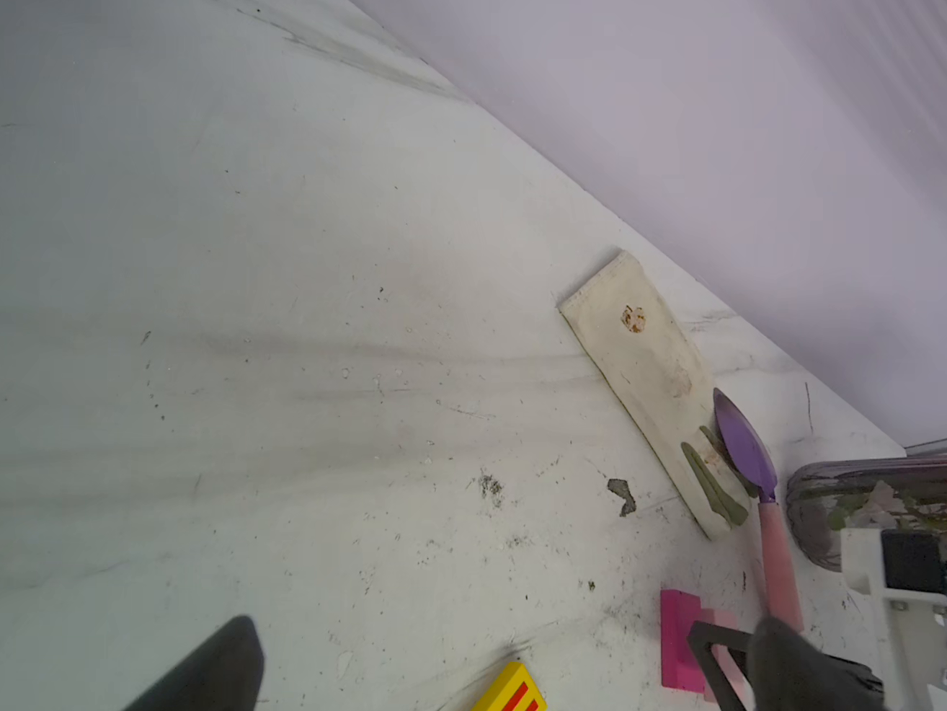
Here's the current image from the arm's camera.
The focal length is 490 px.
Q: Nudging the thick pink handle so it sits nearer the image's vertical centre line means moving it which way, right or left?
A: Left
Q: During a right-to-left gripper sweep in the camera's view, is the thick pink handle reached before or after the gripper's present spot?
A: Before
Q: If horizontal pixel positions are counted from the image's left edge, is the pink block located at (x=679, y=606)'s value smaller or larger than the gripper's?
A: Larger
